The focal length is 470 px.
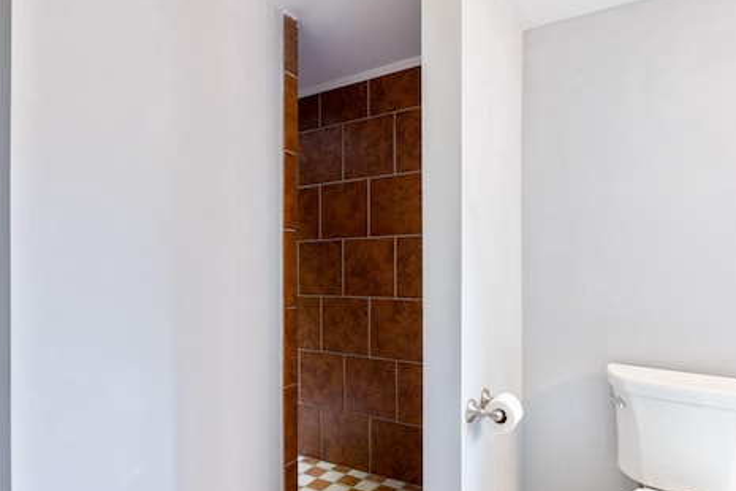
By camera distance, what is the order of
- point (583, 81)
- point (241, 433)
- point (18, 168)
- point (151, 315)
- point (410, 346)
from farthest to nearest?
point (410, 346)
point (583, 81)
point (241, 433)
point (151, 315)
point (18, 168)

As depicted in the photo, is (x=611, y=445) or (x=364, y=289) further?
(x=364, y=289)

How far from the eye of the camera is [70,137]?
1.14 m

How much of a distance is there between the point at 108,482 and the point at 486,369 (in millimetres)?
1154

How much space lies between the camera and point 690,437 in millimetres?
1467

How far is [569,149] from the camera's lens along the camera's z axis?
1.88 m

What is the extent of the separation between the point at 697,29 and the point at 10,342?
225cm

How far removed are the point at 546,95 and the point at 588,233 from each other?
1.88 feet

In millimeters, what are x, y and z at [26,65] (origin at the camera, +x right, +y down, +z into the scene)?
(-780, -406, 1076)

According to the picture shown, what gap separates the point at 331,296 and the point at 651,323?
1471mm

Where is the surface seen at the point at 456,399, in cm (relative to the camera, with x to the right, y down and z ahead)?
(25, 45, 133)

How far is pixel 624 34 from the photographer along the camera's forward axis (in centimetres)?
181

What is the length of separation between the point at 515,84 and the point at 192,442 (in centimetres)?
174

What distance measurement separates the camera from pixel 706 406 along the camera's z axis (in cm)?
145

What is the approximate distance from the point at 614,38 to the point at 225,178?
1509 millimetres

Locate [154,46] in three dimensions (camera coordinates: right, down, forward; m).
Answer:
(-0.61, -0.56, 1.35)

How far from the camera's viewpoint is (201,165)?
1.48 metres

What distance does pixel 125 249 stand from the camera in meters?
1.24

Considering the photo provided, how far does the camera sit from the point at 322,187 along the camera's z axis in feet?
8.46

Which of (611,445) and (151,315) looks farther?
(611,445)

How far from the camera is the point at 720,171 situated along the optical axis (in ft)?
5.38

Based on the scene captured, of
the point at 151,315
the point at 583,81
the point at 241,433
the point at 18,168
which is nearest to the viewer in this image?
the point at 18,168

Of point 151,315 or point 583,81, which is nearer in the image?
point 151,315
